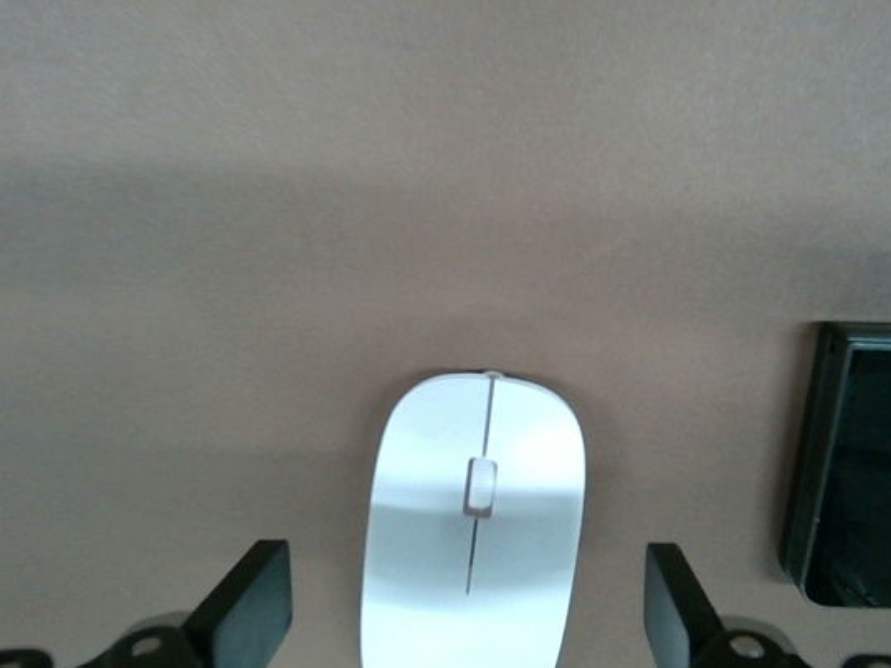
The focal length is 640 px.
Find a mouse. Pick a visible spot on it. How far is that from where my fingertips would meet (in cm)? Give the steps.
Where the fingertips would meet: at (467, 583), depth ≈ 16.4 cm
Mouse: at (475, 523), depth ≈ 16.8 cm
Ahead = object depth - fingertip depth = 16.8 - 16.4 = 0.4 cm
Right of the fingertips ≈ 0.2 cm
Down from the fingertips ≈ -1.4 cm
Straight-line distance = sqrt(ahead^2 + right^2 + down^2) = sqrt(0.4^2 + 0.2^2 + (-1.4)^2) = 1.5 cm
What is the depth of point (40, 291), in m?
0.171
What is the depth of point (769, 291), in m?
0.172
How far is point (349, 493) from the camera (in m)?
0.188
